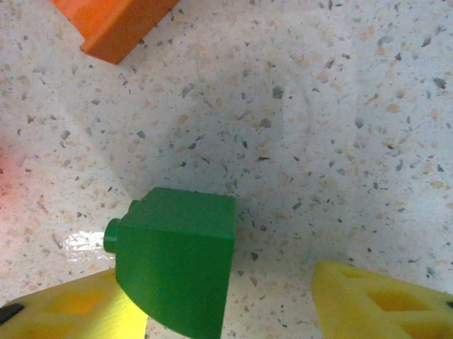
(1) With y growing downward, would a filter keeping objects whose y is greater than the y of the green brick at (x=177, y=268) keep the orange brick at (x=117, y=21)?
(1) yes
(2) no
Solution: (2)
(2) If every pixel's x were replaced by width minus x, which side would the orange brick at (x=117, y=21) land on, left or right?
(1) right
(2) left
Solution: (1)
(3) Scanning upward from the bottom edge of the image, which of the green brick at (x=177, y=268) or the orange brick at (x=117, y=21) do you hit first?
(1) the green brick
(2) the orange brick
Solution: (1)
